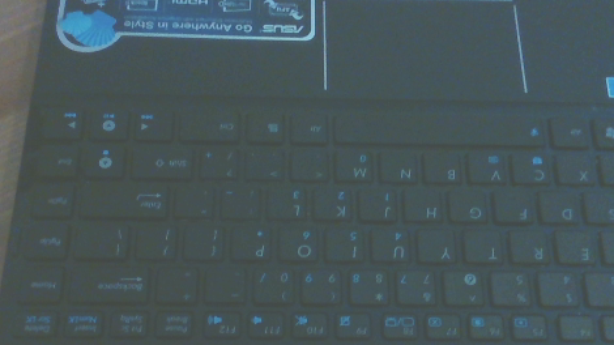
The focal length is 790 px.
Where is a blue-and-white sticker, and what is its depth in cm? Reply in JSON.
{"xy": [184, 8], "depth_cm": 33.1}
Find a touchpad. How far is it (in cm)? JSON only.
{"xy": [422, 47], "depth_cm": 33.0}
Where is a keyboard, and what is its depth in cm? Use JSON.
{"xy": [362, 217], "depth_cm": 30.2}
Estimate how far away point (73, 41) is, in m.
0.32
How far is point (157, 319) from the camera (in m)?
0.28
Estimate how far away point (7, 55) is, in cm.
34.0
